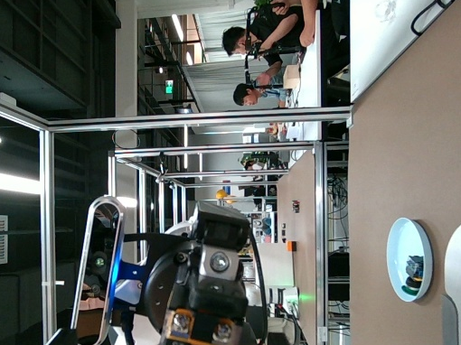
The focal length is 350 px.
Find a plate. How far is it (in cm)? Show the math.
Position in the image: (409, 240)
Opposite edges: (409, 219), (409, 301)
Size in the image = 301 - 219 = 82 px
True size: about 17.4 cm
Distance = focal length * true size / size in the image = 350 * 17.4 / 82 = 74.3 cm
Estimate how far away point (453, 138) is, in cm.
61.4
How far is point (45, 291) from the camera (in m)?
1.40
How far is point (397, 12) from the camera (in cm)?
83.5
